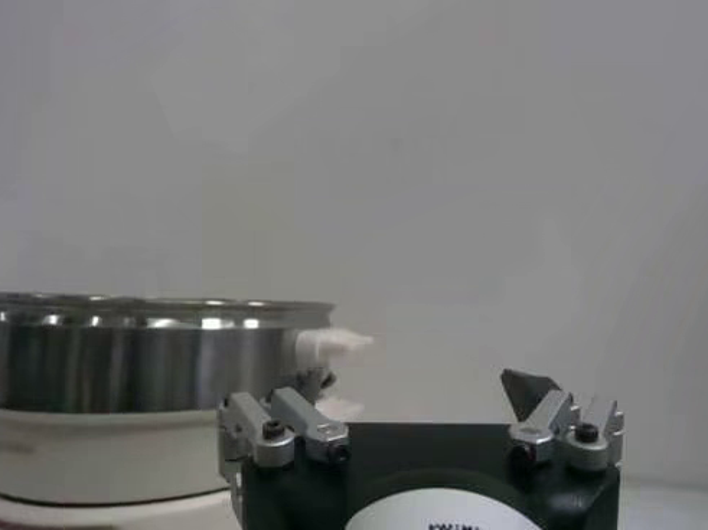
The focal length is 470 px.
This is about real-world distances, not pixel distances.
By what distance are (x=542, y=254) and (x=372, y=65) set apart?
0.383m

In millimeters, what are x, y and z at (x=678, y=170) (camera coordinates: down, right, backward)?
(-124, 424, -581)

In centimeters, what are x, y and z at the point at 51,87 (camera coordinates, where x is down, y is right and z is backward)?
(-33.0, -56.0, -91.9)

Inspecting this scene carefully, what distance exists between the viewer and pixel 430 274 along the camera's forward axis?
66.7 cm

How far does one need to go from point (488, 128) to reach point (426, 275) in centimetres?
22.7

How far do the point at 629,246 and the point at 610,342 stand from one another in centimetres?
12.7

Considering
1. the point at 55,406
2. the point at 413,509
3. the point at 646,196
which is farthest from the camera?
the point at 646,196

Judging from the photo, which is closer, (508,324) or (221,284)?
(508,324)

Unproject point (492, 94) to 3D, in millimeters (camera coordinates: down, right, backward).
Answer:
(-244, 198, -661)

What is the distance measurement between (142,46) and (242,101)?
23.8 cm

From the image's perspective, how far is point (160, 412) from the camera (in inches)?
12.24

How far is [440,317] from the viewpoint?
2.158 ft

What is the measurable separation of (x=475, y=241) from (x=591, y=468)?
53.3 cm

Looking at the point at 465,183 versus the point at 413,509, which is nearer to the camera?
the point at 413,509

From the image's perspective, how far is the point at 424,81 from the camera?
695 mm

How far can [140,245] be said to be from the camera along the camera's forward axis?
2.707ft

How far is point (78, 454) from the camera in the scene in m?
0.308

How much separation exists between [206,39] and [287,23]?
14.9cm

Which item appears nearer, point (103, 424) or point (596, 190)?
point (103, 424)

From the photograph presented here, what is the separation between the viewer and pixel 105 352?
0.307 meters

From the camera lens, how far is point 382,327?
0.684 metres

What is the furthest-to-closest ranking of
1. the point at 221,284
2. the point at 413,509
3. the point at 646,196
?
1. the point at 221,284
2. the point at 646,196
3. the point at 413,509

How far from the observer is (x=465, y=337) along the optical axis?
0.647 m
